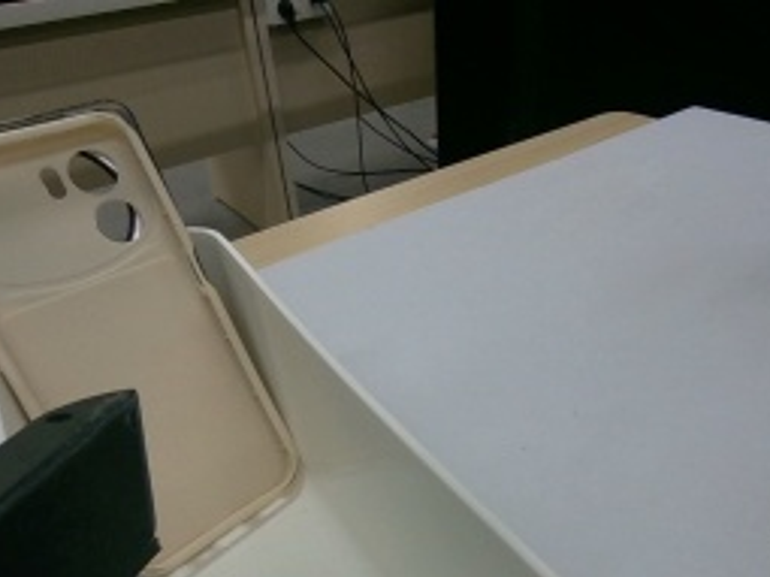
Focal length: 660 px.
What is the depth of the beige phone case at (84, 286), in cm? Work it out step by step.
True span ≈ 17.4 cm
Edge pixels: (3, 124), (212, 543)
Span in pixels = √((212 − 3)² + (543 − 124)²) = 468 px
Depth = focal length × true span ÷ span in pixels = 660 × 17.4 ÷ 468 = 24.5 cm
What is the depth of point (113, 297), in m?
0.254
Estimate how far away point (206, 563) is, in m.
0.256
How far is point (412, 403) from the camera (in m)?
0.326
